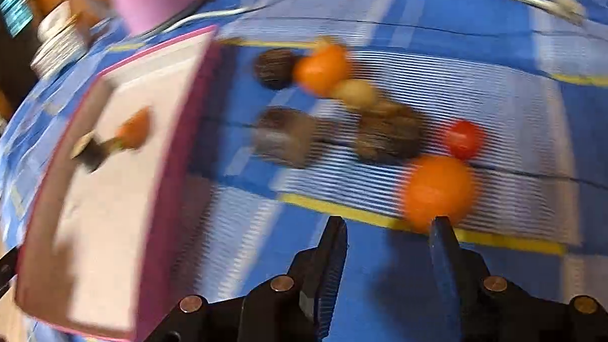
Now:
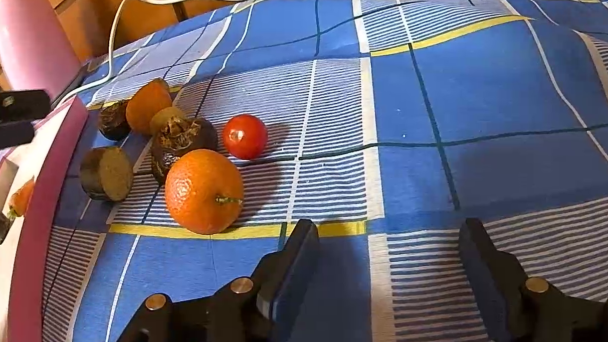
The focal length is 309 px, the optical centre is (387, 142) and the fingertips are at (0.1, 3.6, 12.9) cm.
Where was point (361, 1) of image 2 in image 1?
[536, 13]
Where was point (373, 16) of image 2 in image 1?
[554, 37]
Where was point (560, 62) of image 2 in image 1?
out of view
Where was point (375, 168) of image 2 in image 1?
[574, 200]
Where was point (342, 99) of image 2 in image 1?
[537, 119]
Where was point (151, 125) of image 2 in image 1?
[334, 92]
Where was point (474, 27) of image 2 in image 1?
out of view
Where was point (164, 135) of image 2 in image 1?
[377, 118]
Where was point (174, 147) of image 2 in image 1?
[388, 134]
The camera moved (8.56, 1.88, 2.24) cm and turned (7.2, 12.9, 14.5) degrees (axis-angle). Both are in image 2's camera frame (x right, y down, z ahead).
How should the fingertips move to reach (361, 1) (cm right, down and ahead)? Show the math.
Match in image 1: (536, 13)
Lens distortion: too large to triangulate
Estimated depth ≈ 27.1 cm
Right of the camera ≈ -2.5 cm
Down from the camera ≈ -13.4 cm
From the fingertips = (right, down, depth) - fingertips = (-2.5, -13.4, 27.1) - (0.1, 3.6, 12.9) = (-2.6, -17.0, 14.2) cm
Would the fingertips close on that exact spot? no
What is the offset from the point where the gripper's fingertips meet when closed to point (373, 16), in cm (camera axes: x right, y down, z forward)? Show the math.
Match in image 1: (554, 37)
Lens distortion: too large to triangulate
Estimated depth ≈ 25.7 cm
Right of the camera ≈ -1.3 cm
Down from the camera ≈ -11.1 cm
From the fingertips = (right, down, depth) - fingertips = (-1.3, -11.1, 25.7) - (0.1, 3.6, 12.9) = (-1.4, -14.7, 12.8) cm
Would the fingertips close on that exact spot? no
